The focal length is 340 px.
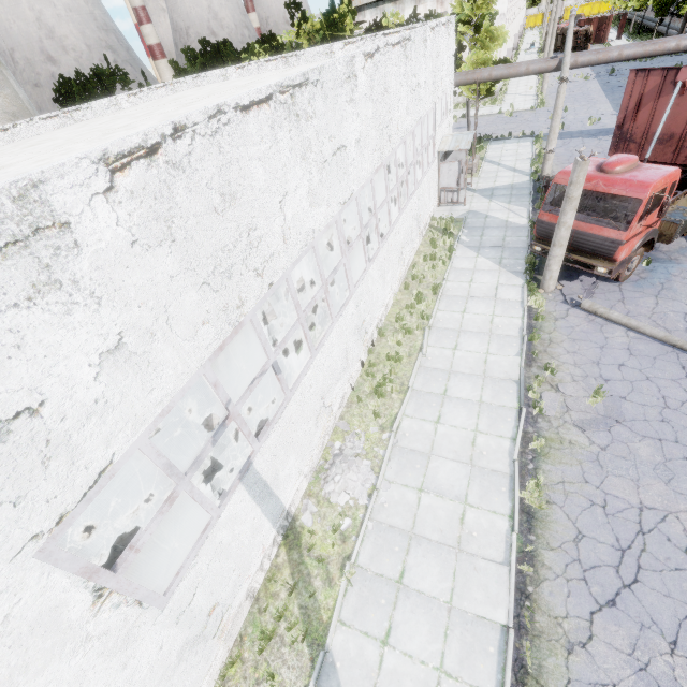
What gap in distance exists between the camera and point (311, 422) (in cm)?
868

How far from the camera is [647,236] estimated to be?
11.1 m

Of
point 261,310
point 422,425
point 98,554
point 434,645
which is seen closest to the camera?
point 98,554

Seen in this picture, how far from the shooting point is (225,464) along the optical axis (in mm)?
9703

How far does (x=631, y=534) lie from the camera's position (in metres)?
6.95

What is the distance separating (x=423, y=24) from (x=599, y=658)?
83.6 ft

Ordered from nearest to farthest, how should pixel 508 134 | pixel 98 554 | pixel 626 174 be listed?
pixel 98 554 → pixel 626 174 → pixel 508 134

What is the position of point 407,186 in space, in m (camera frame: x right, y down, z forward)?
(2.59, -6.37, 13.92)

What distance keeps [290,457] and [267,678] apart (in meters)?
3.88

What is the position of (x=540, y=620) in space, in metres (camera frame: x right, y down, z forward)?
(3.58, 5.04, 6.24)

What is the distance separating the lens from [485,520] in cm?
760

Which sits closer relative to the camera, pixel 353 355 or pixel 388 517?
pixel 388 517

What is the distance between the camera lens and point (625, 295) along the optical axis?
1194 centimetres

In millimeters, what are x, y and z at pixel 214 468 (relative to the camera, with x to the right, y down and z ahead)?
(-3630, 3510, 9641)

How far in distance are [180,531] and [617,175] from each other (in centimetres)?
1588

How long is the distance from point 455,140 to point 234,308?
58.6ft

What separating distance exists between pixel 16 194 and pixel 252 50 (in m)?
48.6

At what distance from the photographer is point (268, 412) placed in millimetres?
10797

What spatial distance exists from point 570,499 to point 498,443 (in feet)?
6.01

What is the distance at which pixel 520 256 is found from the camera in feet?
48.6

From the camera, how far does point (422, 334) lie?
40.4 ft

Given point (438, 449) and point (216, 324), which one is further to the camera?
point (438, 449)

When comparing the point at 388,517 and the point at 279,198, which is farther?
the point at 388,517
